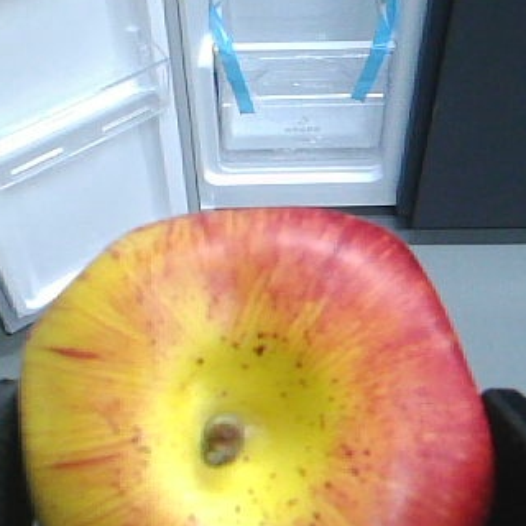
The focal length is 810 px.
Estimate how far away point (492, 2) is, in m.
1.119
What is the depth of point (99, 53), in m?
1.085
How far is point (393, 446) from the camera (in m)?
0.101
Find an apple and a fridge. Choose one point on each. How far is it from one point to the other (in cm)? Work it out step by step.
Apple: pixel (257, 447), depth ≈ 10.4 cm
Fridge: pixel (119, 51), depth ≈ 110.4 cm
Offset in the image plane ≈ 34.4 cm
Depth offset = 110.4 - 10.4 = 100.0 cm
Distance = sqrt(offset in the image plane^2 + depth offset^2) = sqrt(34.4^2 + 100.0^2) = 105.8 cm
